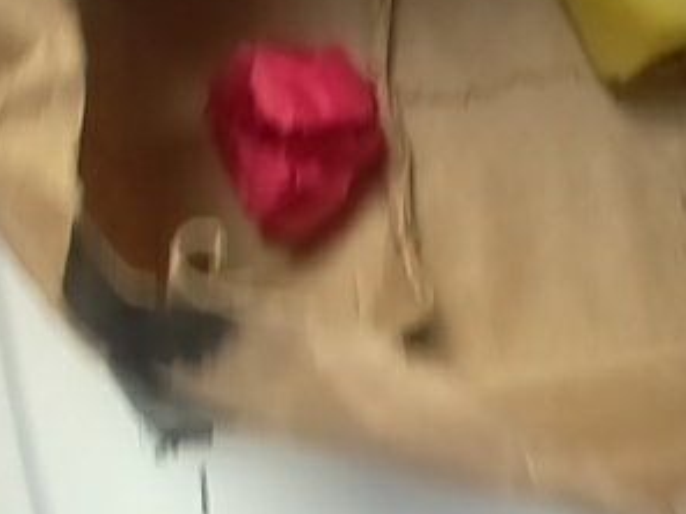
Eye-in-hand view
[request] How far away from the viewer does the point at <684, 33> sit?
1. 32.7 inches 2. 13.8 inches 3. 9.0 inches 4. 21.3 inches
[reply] 3. 9.0 inches
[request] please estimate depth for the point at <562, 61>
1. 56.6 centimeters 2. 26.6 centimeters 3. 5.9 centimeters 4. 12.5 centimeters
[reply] 2. 26.6 centimeters
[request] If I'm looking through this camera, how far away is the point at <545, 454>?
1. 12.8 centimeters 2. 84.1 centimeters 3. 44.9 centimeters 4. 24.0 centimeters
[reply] 1. 12.8 centimeters
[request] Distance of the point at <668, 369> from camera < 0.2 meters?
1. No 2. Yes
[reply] 1. No
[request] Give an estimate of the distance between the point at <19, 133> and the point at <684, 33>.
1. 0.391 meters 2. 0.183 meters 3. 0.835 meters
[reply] 2. 0.183 meters
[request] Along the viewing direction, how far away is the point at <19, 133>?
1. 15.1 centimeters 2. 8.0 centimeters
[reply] 1. 15.1 centimeters
